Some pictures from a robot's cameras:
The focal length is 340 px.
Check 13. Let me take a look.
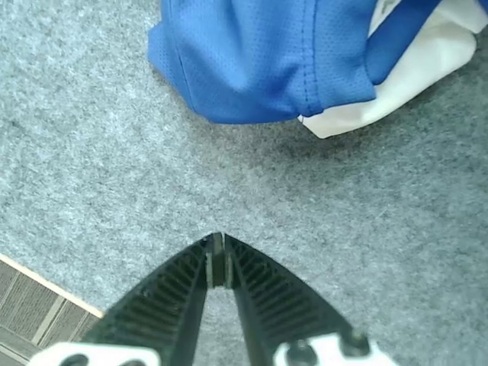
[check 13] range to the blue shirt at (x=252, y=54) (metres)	0.12
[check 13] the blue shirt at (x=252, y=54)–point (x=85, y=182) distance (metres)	0.12
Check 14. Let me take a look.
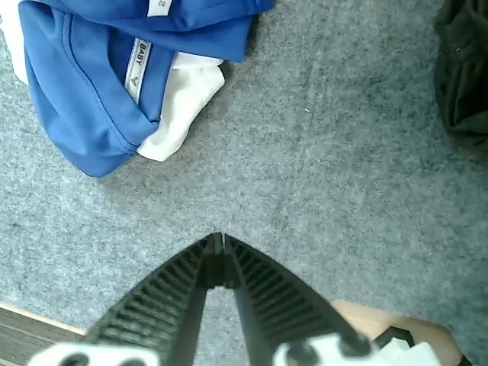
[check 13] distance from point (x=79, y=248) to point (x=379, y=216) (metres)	0.17
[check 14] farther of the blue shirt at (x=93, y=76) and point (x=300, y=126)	point (x=300, y=126)
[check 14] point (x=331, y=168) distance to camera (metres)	0.24
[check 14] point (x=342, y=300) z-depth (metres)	0.25
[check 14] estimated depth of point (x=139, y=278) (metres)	0.28
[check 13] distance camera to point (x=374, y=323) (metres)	0.20
